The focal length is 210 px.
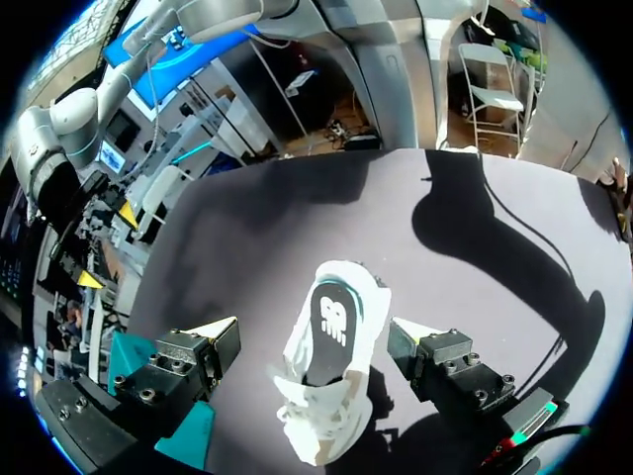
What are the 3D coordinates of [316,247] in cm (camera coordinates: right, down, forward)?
(0.2, 1.0, 37.4)

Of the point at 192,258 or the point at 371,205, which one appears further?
the point at 192,258

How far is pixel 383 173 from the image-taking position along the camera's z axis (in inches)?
15.34

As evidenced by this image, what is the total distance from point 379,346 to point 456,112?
2.086m

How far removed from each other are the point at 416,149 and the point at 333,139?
1605mm

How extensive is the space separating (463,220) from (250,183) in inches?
20.97

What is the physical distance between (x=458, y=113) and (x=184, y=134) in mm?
2648

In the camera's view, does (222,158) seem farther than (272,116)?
Yes

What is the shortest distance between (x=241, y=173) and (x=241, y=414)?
0.647 m

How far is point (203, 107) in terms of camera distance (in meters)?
2.659

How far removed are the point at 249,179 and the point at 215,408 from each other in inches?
23.55

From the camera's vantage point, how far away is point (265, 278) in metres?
0.388

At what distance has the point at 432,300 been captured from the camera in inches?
9.95

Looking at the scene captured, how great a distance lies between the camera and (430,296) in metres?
0.257

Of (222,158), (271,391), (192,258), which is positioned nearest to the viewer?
(271,391)

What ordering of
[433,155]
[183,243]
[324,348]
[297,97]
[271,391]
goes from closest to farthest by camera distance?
[324,348], [271,391], [433,155], [183,243], [297,97]

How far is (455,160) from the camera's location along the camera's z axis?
1.090 ft

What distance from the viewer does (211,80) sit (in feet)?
6.809

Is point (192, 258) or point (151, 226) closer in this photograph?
point (192, 258)

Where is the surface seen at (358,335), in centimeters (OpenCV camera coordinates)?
(4.6, 9.8, 20.2)

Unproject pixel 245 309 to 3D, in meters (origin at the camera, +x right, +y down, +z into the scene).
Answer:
(-0.133, 0.128, 0.374)

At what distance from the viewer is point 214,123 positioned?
2101 mm

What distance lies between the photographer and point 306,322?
23.3 cm
